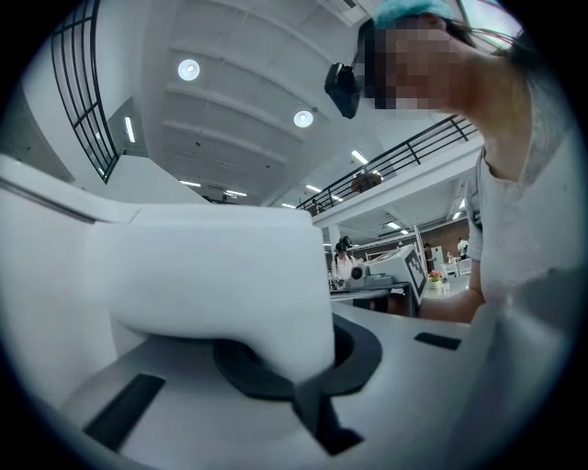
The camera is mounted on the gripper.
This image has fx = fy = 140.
Is the spot at pixel (201, 132) farther from the camera than the spot at pixel (256, 156), or is it the other way around?
Of the pair the spot at pixel (201, 132) and the spot at pixel (256, 156), the one farther out is the spot at pixel (256, 156).
Roughly how far is the spot at pixel (256, 156) from the spot at pixel (262, 135) in the actual scene?
distance from the spot at pixel (256, 156) to the spot at pixel (262, 135) is roughly 3.0 ft
At what distance from the camera does the spot at pixel (262, 135) appear?
The distance from the camera to the spot at pixel (262, 135) is 13.2 ft.
Can you see whether the spot at pixel (391, 245) or the spot at pixel (358, 126) is farther from the camera?
Between the spot at pixel (391, 245) and the spot at pixel (358, 126), the object deeper in the scene is the spot at pixel (391, 245).
From where this photo was taken, how far away is the spot at pixel (322, 119)?
The spot at pixel (322, 119) is at a depth of 11.8 ft.
Please determine how far apart the spot at pixel (201, 132) and the spot at pixel (394, 212) are.
From the spot at pixel (201, 132) to the spot at pixel (394, 212) it is 20.5 ft.
Kindly provide the distance between the spot at pixel (391, 245) and the spot at pixel (358, 126).
The spot at pixel (391, 245) and the spot at pixel (358, 126) are 13.2 ft apart.
